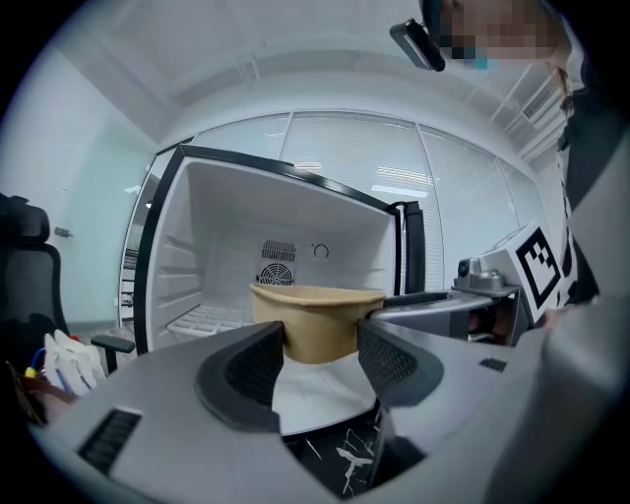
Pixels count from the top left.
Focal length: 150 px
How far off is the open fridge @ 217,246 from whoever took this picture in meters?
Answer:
0.330 metres
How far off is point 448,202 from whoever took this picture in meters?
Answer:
0.803 metres
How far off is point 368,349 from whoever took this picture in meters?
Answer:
0.076 metres
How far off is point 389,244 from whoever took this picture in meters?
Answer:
0.284 metres
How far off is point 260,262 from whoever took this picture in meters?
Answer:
0.373 metres
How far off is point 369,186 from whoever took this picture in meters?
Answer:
0.862 metres
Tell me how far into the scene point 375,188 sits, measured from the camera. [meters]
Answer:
0.857 metres
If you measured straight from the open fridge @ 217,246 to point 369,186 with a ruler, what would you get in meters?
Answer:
0.876 metres
